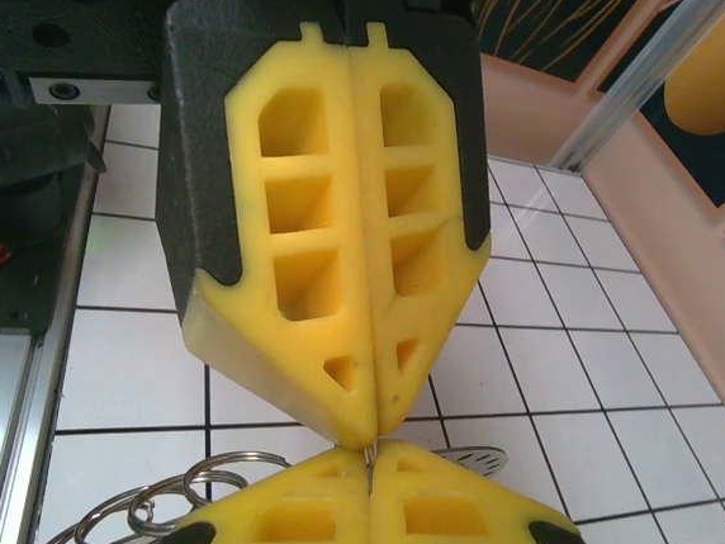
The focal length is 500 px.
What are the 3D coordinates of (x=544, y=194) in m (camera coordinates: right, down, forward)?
(0.272, -0.115, 0.752)

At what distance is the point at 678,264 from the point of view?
2.328 feet

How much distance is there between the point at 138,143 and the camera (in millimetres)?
512

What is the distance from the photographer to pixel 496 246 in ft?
2.059

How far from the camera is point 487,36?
688 millimetres

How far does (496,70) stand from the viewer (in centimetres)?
73.2

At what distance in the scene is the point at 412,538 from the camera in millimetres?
59

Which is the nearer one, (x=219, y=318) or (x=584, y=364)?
(x=219, y=318)

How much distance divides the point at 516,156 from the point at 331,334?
0.862 metres

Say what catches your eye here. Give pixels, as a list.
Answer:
- keyring (167,507)

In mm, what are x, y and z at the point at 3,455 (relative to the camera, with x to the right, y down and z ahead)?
(-225, 115, 304)

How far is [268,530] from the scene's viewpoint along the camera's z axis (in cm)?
6.8

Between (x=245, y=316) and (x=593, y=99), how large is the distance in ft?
2.883

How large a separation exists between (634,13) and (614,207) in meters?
0.280

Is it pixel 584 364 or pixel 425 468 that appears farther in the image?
pixel 584 364

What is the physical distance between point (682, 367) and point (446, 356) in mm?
340

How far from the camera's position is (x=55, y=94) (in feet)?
0.345

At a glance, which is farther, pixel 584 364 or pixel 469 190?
pixel 584 364
